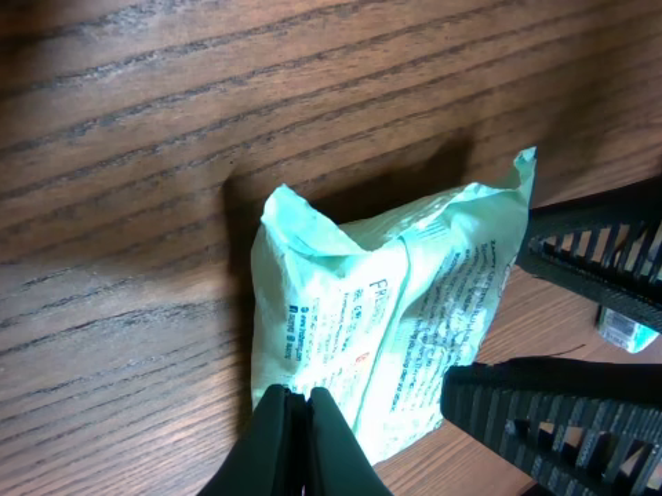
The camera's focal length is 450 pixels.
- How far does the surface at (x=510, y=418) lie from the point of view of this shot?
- From where the picture was taken, the surface at (x=510, y=418) is about 3.9 inches away.
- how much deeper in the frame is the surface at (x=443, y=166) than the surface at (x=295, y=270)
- The depth of the surface at (x=443, y=166) minus the depth of the surface at (x=295, y=270) comes out to 1.7 inches.
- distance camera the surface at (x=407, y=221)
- As far as I can tell, the surface at (x=407, y=221) is 3.8 inches from the camera.
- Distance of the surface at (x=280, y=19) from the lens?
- The camera is separated from the surface at (x=280, y=19) by 3.3 inches.
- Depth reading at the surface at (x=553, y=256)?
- Along the camera's viewing axis, the surface at (x=553, y=256) is 6.1 inches out.
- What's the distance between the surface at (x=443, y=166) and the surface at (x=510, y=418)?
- As the crow flies, the surface at (x=443, y=166) to the surface at (x=510, y=418) is 2.7 inches.
